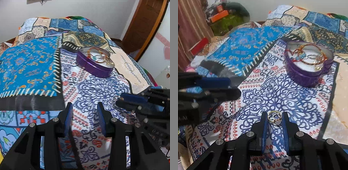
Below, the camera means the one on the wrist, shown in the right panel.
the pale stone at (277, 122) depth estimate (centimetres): 11.9
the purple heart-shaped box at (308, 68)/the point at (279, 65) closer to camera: purple heart-shaped box at (308, 68)
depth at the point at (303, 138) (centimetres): 6.4
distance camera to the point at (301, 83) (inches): 5.9
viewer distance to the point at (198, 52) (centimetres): 84.3
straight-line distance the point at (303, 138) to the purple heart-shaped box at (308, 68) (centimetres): 10.6
